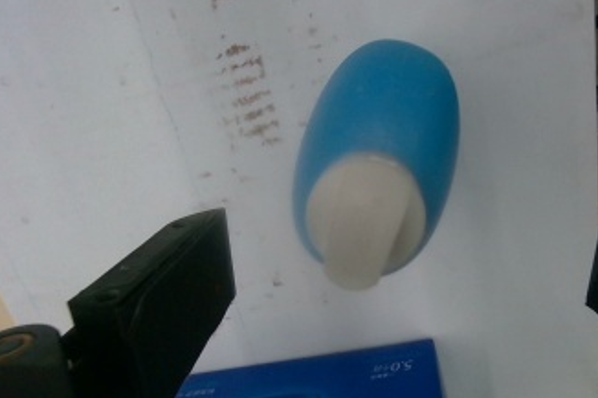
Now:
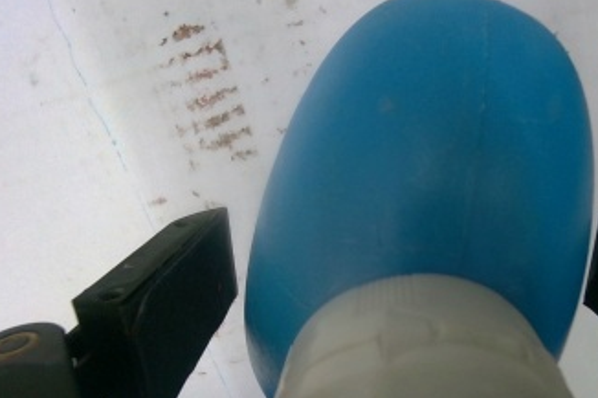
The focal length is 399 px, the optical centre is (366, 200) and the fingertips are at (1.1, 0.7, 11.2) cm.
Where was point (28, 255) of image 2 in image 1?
[102, 214]
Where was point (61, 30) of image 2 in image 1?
[146, 46]
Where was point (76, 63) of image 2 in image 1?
[154, 70]
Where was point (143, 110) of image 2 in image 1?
[200, 106]
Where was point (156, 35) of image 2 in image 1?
[214, 51]
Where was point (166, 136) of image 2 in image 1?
[214, 125]
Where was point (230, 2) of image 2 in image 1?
[269, 30]
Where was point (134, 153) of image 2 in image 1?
[190, 137]
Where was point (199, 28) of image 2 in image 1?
[245, 47]
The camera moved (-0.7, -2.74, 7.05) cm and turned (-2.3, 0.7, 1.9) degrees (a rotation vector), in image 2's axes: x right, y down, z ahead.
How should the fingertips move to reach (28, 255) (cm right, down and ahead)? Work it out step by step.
Match in image 1: (102, 214)
Lens distortion: small
Without the rotation = (102, 214) rotated by (2.3, -0.7, -1.9) degrees = (96, 207)
Shift in x = 96 - 28 = 68 px
Pixels from centre = 96 - 366 = -270 px
Depth = (focal length * move right - pixels from centre * move ahead) / shift = (399 * (-0.7) - (-270) * 7.05) / 68 = (-279.3 - (-1903.5)) / 68 = 1624.2 / 68 = 23.9 cm
Right of the camera ~ -20.6 cm
Down from the camera ~ 3.4 cm
Offset = (right, down, depth) - fingertips = (-20.6, 3.4, 23.9) - (1.1, 0.7, 11.2) = (-21.7, 2.7, 12.7) cm
Between the fingers? no
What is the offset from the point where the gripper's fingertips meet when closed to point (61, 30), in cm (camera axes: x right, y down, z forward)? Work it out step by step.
Match in image 1: (146, 46)
Lens distortion: small
Without the rotation = (146, 46) rotated by (2.3, -0.7, -1.9) degrees = (131, 34)
Shift in x = 131 - 61 = 70 px
Pixels from centre = 131 - 366 = -235 px
Depth = (focal length * move right - pixels from centre * move ahead) / shift = (399 * (-0.7) - (-235) * 7.05) / 70 = (-279.3 - (-1656.75)) / 70 = 1377.45 / 70 = 19.7 cm
Right of the camera ~ -15.3 cm
Down from the camera ~ -8.5 cm
Offset = (right, down, depth) - fingertips = (-15.3, -8.5, 19.7) - (1.1, 0.7, 11.2) = (-16.4, -9.2, 8.5) cm
Between the fingers? no
